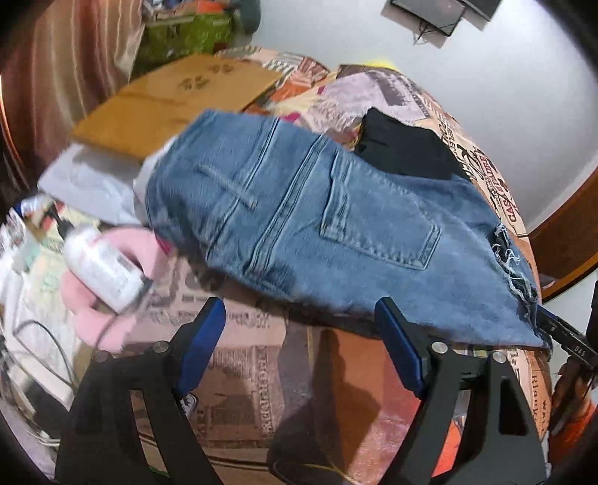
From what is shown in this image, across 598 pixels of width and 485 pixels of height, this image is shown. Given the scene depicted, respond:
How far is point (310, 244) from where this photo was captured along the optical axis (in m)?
0.16

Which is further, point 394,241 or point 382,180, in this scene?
point 382,180

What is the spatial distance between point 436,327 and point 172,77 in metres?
0.69

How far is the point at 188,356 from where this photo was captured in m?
0.07

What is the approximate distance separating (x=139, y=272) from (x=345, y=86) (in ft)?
2.05

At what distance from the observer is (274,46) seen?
3.576ft

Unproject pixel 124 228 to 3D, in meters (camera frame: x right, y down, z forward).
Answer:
(-0.269, -0.021, 0.277)

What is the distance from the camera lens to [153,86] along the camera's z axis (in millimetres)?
359

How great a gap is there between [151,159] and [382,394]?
340mm

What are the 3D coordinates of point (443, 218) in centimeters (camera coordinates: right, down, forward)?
(15.9, -2.6, 21.8)

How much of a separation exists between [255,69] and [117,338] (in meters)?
0.71

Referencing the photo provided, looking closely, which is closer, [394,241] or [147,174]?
[394,241]

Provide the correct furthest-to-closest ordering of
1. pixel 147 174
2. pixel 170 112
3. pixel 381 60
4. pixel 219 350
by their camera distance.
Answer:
pixel 381 60 > pixel 170 112 > pixel 147 174 > pixel 219 350

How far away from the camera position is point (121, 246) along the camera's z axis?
0.847 feet

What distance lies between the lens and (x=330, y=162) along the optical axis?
0.21m

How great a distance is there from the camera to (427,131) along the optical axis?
0.43m

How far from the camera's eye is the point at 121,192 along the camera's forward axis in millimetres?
320
